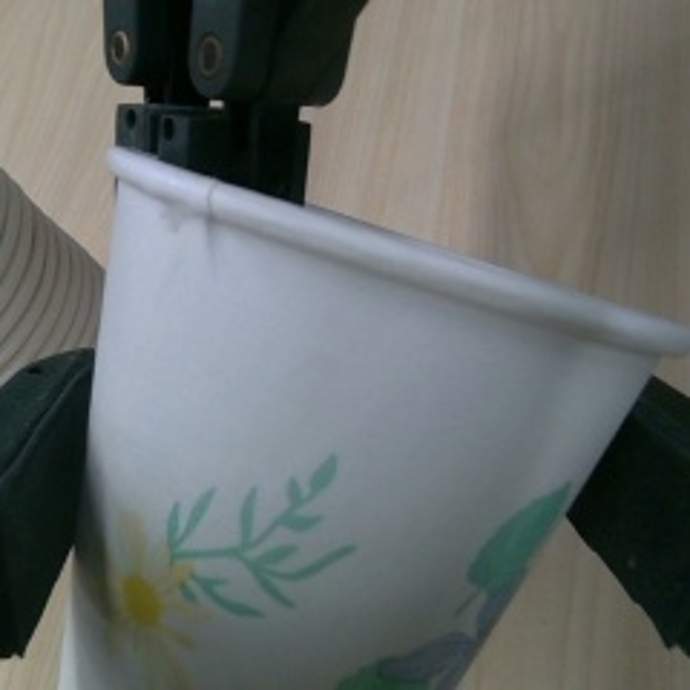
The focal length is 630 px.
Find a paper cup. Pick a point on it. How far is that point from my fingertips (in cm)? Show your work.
Where the fingertips would meet: at (312, 386), depth ≈ 11.4 cm
Paper cup: at (366, 395), depth ≈ 5.3 cm
Ahead = object depth - fingertip depth = 5.3 - 11.4 = -6.1 cm
Right of the fingertips ≈ -0.1 cm
Down from the fingertips ≈ -0.3 cm
Total distance = √(ahead² + right² + down²) = √((-6.1)² + (-0.1)² + (-0.3)²) = 6.1 cm
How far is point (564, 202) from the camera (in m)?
0.207
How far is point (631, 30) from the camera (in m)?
0.230
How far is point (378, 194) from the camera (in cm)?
23.7
